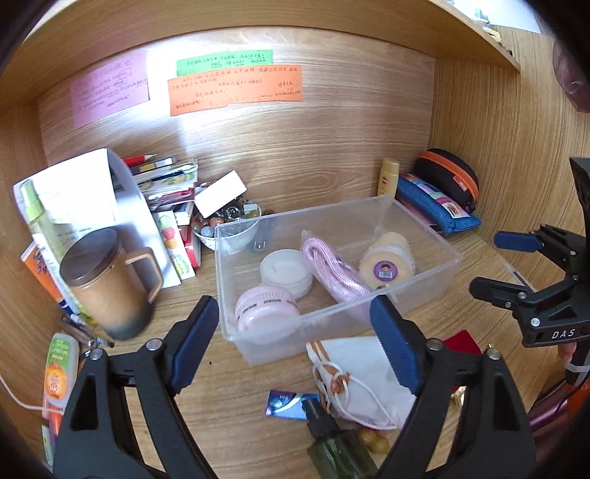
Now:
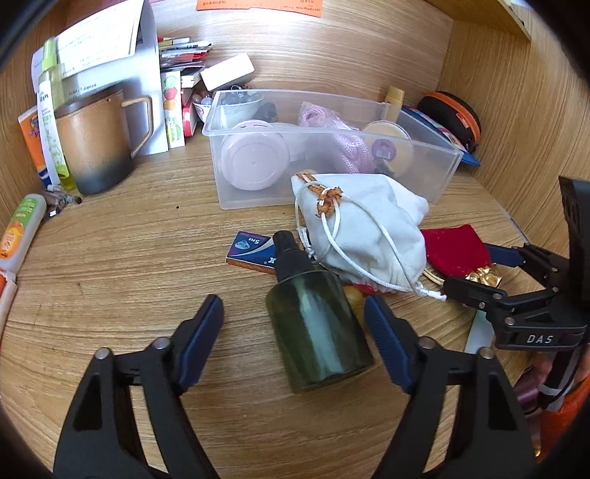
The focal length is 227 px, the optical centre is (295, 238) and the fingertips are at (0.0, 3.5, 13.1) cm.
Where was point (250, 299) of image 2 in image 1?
[290, 439]
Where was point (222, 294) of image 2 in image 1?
[269, 438]
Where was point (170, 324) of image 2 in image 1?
[235, 461]
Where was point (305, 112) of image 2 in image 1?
[306, 246]
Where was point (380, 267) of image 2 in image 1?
[381, 422]
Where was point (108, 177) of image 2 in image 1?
[133, 327]
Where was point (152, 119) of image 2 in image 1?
[158, 267]
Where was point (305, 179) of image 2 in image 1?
[318, 351]
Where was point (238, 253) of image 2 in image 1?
[274, 410]
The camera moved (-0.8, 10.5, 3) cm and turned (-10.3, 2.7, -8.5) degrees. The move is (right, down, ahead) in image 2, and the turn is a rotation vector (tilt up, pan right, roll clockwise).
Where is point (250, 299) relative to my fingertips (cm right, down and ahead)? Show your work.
In image 1: (290, 439)
Lens distortion: too large to triangulate
Depth ≈ 13.4 cm
Right of the camera ≈ -2.7 cm
Down from the camera ≈ 3.8 cm
From the fingertips = (right, down, depth) - fingertips = (-2.7, 3.8, 13.4) - (0.0, 3.5, 13.1) = (-2.7, 0.3, 0.3) cm
Between the fingers? maybe
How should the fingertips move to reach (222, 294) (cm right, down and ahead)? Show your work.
In image 1: (269, 438)
Lens distortion: too large to triangulate
Depth ≈ 13.3 cm
Right of the camera ≈ -4.5 cm
Down from the camera ≈ 3.5 cm
From the fingertips = (right, down, depth) - fingertips = (-4.5, 3.5, 13.3) - (0.0, 3.5, 13.1) = (-4.5, 0.0, 0.2) cm
Between the fingers? maybe
